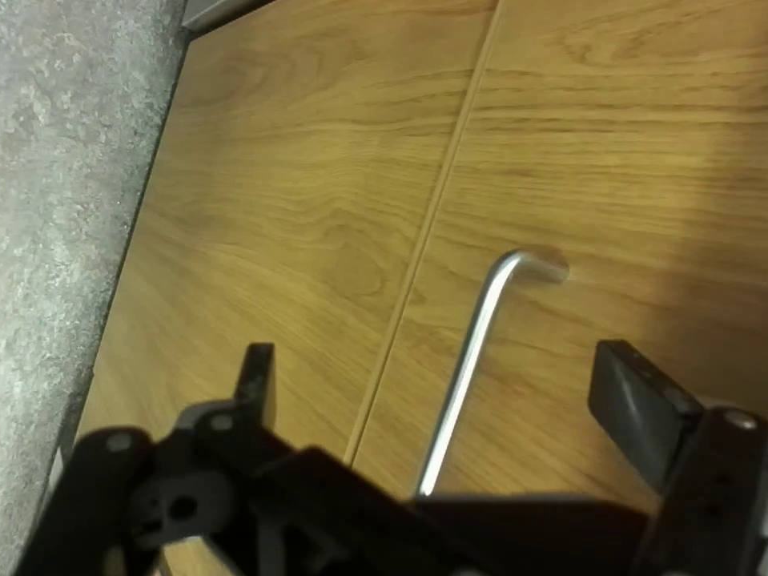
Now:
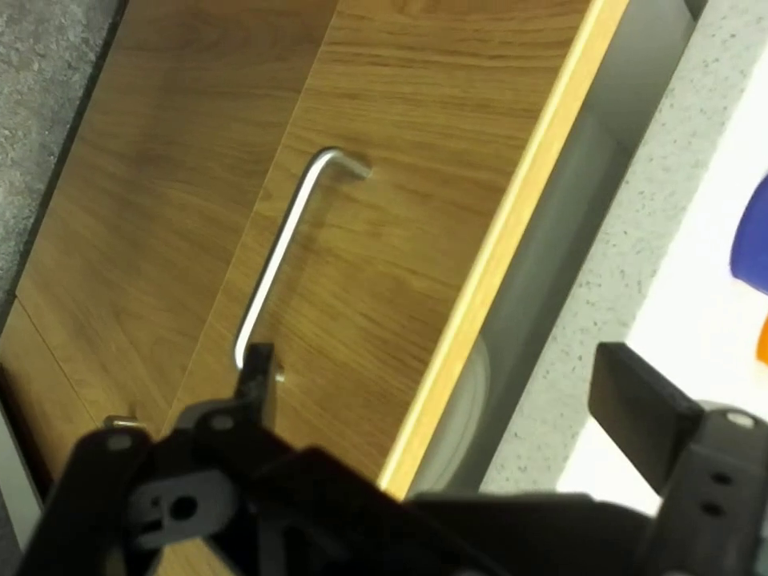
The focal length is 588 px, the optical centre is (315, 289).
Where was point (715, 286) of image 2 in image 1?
out of view
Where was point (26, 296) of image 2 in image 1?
[100, 374]
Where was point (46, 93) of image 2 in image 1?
[114, 163]
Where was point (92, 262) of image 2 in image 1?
[153, 337]
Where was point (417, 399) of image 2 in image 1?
out of view
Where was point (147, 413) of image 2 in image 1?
hidden
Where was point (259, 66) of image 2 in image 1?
[306, 99]
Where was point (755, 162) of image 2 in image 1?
out of view
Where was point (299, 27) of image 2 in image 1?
[346, 46]
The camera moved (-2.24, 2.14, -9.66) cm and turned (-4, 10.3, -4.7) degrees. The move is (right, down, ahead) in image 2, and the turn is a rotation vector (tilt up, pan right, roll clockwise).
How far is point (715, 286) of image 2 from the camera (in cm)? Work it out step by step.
Same point in image 1: out of view, so can't triangulate
Depth by eye ≈ 25.5 cm
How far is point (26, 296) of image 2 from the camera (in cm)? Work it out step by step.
Same point in image 1: (100, 374)
Lens distortion: small
With the camera's turn undone = (100, 374) rotated by (4, -10.3, 4.7) degrees = (-33, 314)
Parallax in x = -33 - 26 = -59 px
Pixels from centre = -33 - 315 = -348 px
Depth = (focal length * move right - pixels from centre * move ahead) / parallax = (588 * (-2.24) - (-348) * (-9.66)) / (-59) = (-1317.12 - 3361.68) / (-59) = -4678.8 / (-59) = 79.3 cm
